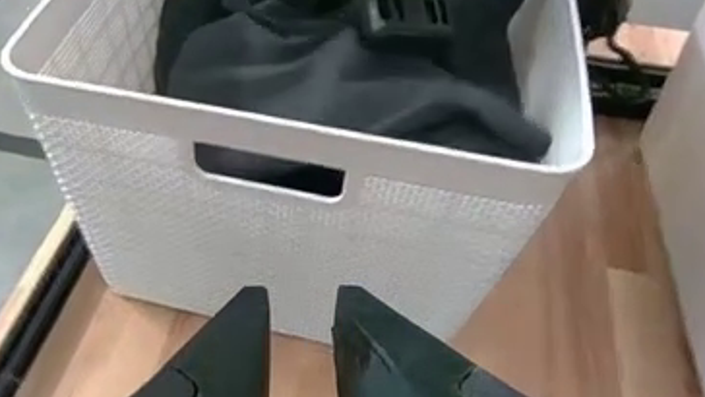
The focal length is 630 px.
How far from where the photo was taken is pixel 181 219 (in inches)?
14.50

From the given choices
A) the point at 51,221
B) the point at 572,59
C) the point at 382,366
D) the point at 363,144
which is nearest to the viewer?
the point at 382,366

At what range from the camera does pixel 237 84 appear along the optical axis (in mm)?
437

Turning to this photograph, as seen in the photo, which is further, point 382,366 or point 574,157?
point 574,157

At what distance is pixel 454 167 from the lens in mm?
297

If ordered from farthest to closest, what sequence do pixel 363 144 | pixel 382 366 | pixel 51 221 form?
pixel 51 221 → pixel 363 144 → pixel 382 366

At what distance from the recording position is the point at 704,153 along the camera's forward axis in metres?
0.538

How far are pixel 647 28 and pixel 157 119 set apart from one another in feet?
2.189

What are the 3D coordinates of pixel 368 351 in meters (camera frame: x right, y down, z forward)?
(0.002, 0.020, 0.083)

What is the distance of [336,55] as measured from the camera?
0.427 metres

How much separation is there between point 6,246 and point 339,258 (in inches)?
57.25

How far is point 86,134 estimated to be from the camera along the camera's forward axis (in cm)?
32.2

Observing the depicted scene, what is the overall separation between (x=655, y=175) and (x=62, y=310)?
53.4 centimetres

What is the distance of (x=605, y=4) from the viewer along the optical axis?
613 mm

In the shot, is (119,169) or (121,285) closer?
(119,169)

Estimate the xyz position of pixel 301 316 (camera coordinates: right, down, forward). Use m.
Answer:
(-0.036, 0.081, 0.430)

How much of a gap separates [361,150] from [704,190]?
0.350 m

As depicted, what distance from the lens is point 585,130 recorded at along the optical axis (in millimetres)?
305

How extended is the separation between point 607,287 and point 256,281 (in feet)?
0.974

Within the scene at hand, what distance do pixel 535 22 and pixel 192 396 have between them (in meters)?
0.417

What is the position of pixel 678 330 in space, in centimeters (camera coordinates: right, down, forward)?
(24.6, 10.1, 52.2)

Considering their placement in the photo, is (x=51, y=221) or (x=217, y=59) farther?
(x=51, y=221)

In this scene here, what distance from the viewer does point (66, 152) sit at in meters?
0.335
